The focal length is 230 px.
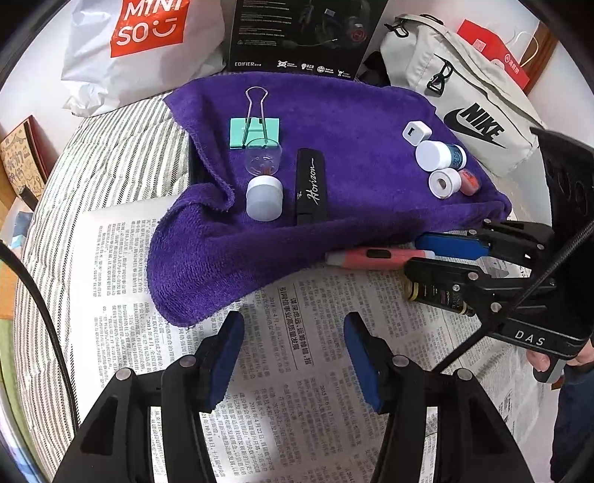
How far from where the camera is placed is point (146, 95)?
8.16 inches

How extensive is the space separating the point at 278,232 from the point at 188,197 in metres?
0.05

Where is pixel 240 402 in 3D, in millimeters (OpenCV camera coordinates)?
(-30, 85, 97)

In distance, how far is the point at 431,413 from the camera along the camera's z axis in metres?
0.10

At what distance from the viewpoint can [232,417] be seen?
9.1cm

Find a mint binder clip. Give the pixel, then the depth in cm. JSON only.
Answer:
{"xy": [254, 132], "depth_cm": 17.5}

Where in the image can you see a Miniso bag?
(144, 40)

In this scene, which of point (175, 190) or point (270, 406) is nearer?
point (270, 406)

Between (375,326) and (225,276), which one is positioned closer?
(225,276)

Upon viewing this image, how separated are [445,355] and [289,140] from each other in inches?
8.76

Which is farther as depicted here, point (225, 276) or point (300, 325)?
point (300, 325)

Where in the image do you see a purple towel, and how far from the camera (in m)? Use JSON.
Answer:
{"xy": [353, 121], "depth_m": 0.239}

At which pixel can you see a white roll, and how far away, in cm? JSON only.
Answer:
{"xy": [442, 182], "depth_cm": 19.6}

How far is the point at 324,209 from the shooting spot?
5.91 inches

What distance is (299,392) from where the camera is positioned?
106mm

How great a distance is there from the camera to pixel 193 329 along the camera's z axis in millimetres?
112

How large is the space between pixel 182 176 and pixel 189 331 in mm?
120

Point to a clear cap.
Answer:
(263,159)

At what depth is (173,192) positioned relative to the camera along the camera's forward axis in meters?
0.15

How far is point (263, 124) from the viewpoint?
6.82 inches

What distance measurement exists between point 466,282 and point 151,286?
0.17 m

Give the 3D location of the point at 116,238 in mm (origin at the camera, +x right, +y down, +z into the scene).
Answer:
(-125, -5, 122)

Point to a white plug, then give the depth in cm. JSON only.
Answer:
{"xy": [417, 132], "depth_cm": 23.4}
